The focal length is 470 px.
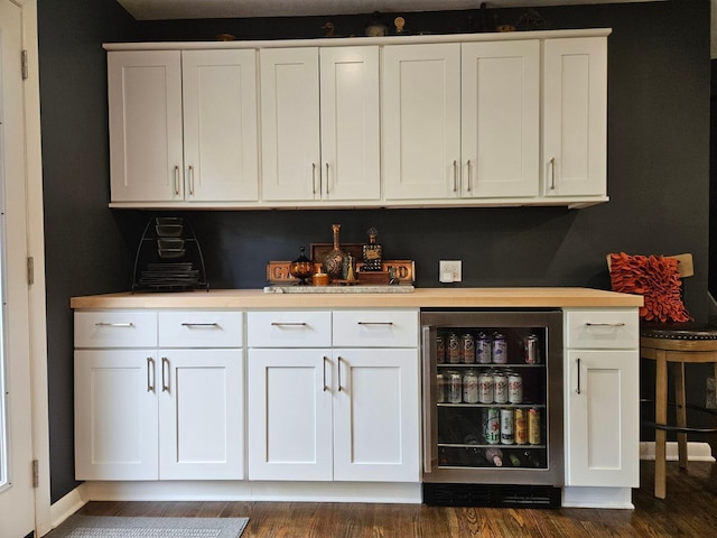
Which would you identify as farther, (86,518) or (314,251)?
(314,251)

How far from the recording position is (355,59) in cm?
246

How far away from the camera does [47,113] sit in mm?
2074

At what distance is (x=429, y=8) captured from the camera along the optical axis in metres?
2.71

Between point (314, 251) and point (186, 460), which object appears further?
point (314, 251)

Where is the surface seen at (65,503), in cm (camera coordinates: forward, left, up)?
(215, 134, -107)

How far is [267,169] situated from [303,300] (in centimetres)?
78

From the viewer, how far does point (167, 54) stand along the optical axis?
2.49 meters

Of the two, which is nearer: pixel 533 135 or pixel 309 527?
pixel 309 527

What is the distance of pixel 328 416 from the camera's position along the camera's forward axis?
2193mm

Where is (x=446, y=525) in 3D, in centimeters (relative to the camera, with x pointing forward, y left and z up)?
(205, -38, -112)

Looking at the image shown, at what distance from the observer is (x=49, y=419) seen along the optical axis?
2.07 m

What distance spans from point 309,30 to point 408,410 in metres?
2.23

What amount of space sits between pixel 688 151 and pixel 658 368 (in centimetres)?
132

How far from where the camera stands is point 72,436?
221cm

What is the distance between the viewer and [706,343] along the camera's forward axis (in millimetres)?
2121

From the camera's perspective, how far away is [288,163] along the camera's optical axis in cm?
250

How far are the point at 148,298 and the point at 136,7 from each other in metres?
1.73

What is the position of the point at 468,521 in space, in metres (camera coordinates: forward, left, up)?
(2.08, -0.49, -1.12)

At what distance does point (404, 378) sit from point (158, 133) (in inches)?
71.3

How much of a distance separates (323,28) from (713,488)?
3.20 meters
